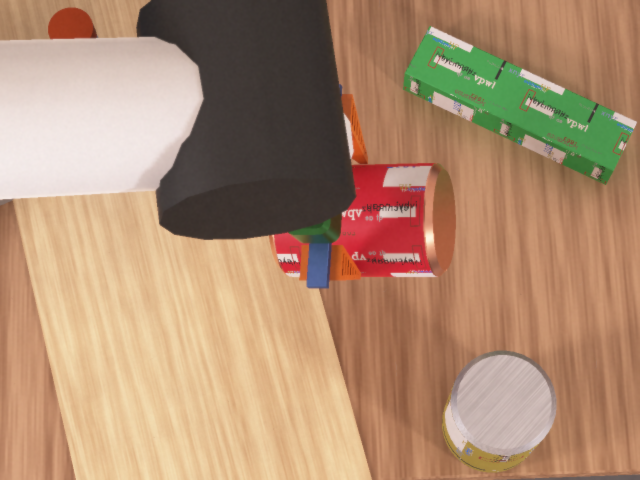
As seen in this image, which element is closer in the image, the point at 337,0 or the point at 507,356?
the point at 507,356

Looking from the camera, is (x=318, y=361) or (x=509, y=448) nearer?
(x=509, y=448)

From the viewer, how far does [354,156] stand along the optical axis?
1002 mm

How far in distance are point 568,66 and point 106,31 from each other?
1.245 ft

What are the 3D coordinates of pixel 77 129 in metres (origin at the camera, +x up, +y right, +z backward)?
(0.053, -0.117, -0.738)

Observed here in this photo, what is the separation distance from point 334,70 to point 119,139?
0.410 feet

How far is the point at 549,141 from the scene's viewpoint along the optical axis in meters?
1.20

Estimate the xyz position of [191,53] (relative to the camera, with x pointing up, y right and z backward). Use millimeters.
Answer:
(93, -64, -765)

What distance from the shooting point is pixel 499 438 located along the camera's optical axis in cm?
106.3

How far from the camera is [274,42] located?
2.510 ft

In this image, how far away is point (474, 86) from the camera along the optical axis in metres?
1.21

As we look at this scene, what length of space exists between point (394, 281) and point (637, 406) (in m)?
0.21

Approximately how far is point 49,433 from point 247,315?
177 millimetres

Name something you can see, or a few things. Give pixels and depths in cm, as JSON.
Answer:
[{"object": "can", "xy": [498, 411], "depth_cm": 106.8}]

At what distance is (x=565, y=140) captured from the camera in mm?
1195

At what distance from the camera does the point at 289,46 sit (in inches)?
30.24

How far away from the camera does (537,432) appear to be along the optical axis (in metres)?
1.06

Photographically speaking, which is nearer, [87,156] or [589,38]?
[87,156]
